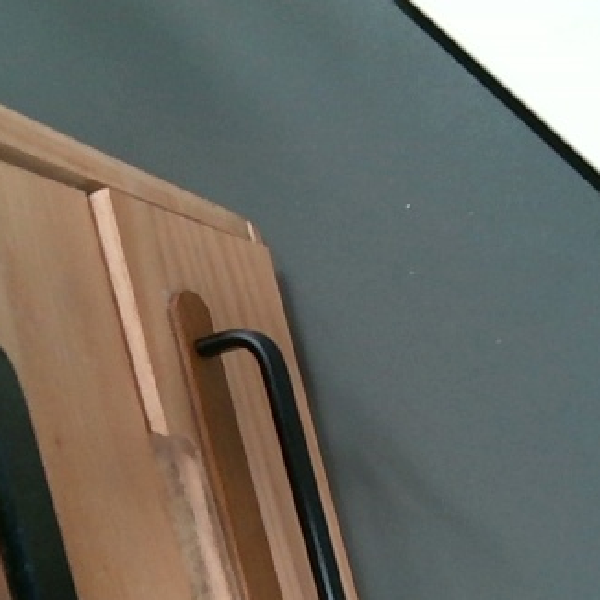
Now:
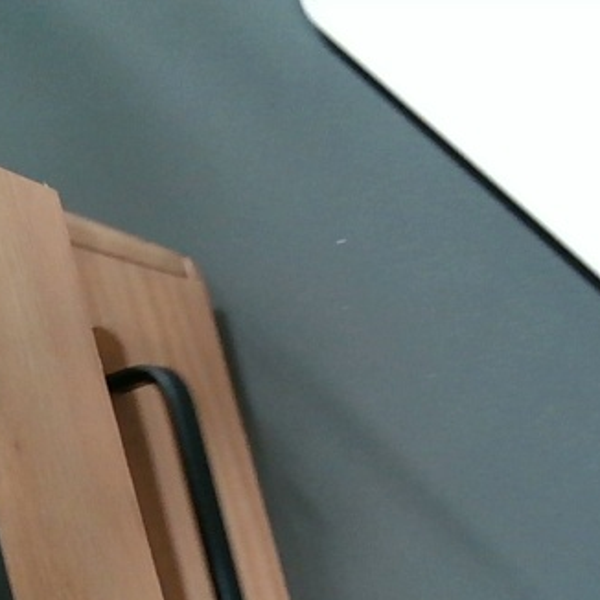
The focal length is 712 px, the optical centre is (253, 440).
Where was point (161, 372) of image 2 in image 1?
[252, 336]
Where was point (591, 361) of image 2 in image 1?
out of view
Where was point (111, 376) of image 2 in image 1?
[202, 343]
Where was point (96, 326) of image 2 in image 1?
[186, 293]
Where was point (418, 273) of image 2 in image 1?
[488, 239]
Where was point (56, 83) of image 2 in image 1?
[110, 42]
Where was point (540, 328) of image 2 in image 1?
out of view
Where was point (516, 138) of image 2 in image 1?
[593, 103]
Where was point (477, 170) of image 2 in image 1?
[551, 135]
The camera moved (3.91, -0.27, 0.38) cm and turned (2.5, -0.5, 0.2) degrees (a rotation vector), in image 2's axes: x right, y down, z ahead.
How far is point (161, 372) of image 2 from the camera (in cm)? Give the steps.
Match in image 1: (252, 336)
Lens distortion: small
With the camera's turn undone = (252, 336) rotated by (-2.5, 0.5, -0.2) degrees = (258, 368)
Shift in x = 258 − 161 = 97 px
Pixels from centre = 258 − 253 = 5 px
Depth = (focal length × move right − pixels from centre × move ahead) ÷ shift = (712 × 3.91 − 5 × 0.38) ÷ 97 = (2783.92 − 1.9) ÷ 97 = 2782.02 ÷ 97 = 28.7 cm
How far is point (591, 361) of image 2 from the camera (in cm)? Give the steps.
Match in image 1: out of view, so can't triangulate
Estimated depth ≈ 32.9 cm
